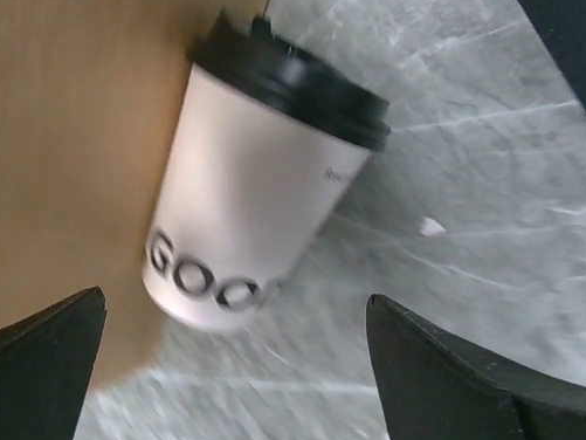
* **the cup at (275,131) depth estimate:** 16 cm
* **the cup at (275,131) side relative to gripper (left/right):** Right
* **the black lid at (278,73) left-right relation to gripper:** Right
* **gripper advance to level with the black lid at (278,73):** 6 cm
